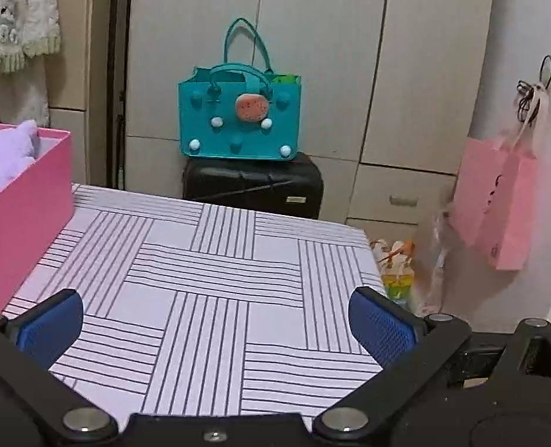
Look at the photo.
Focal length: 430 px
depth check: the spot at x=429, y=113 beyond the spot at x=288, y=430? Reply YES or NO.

YES

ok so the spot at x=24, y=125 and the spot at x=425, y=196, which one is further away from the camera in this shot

the spot at x=425, y=196

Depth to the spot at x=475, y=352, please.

~8.1 centimeters

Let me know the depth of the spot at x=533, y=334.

~8.0 centimeters

